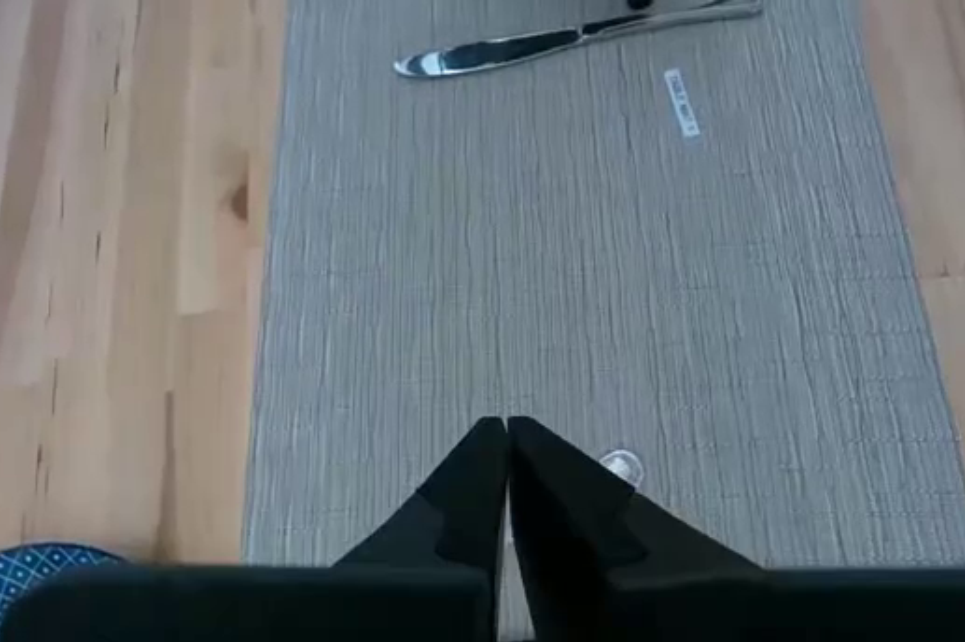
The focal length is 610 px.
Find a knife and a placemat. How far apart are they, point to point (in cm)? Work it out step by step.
Knife: pixel (478, 56), depth ≈ 39.3 cm
Placemat: pixel (607, 269), depth ≈ 34.0 cm
Offset across the image ≈ 16.1 cm
Depth offset = 39.3 - 34.0 = 5.3 cm
Distance = √(offset across the image² + depth offset²) = √(16.1² + 5.3²) = 16.9 cm
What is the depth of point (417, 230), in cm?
36.2
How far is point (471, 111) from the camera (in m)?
0.381
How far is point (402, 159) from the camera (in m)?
0.378
